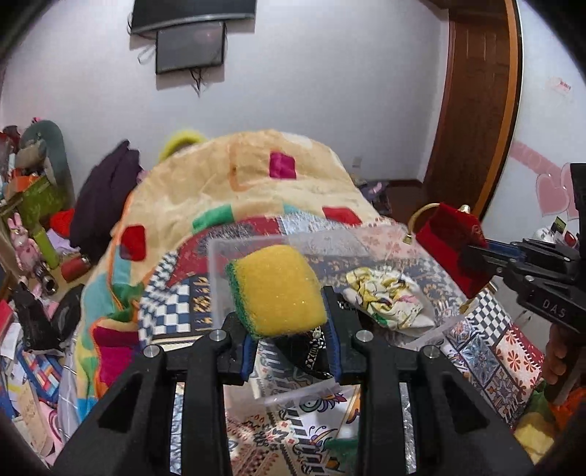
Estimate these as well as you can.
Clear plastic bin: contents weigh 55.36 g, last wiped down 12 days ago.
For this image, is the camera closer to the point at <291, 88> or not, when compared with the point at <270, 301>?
No.
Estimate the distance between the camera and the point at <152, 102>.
97 cm from the camera.
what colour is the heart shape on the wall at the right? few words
Pink
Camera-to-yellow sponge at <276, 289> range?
It's 8 cm away.
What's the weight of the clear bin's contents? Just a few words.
55.36 g
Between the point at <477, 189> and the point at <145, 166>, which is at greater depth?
The more distant is the point at <477, 189>.
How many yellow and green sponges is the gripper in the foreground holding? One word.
One
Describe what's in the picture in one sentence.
A black gripper holds a yellow and green sponge over a clear plastic bin with cloths in it, on a bed with a patchwork cover, while another black gripper on the right holds a dark red item.
